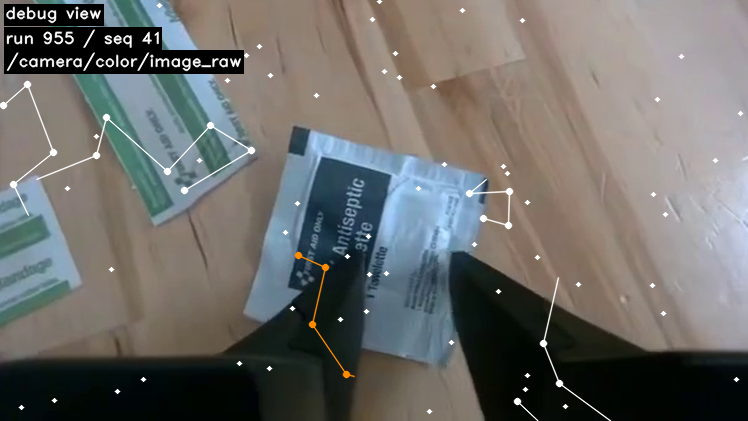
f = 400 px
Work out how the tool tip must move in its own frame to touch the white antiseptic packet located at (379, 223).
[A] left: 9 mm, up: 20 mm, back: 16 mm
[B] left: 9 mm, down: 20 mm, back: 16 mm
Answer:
[A] left: 9 mm, up: 20 mm, back: 16 mm
